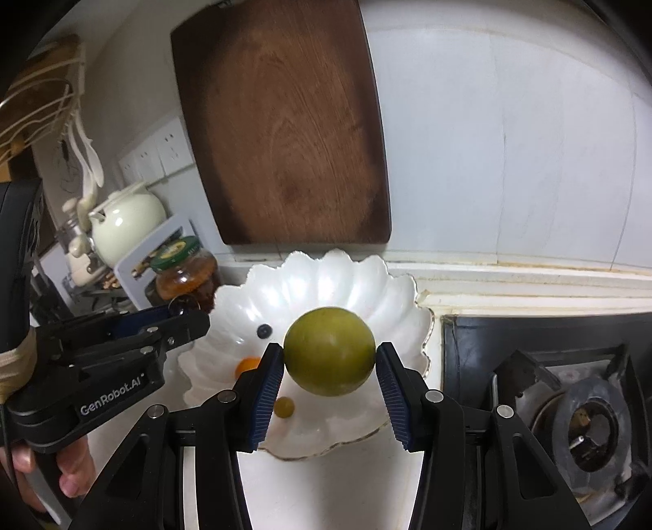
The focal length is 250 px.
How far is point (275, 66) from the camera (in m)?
0.199
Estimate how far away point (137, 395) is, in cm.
7.3
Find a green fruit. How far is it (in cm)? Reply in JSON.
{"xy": [329, 346], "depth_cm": 10.8}
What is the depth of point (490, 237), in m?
0.283
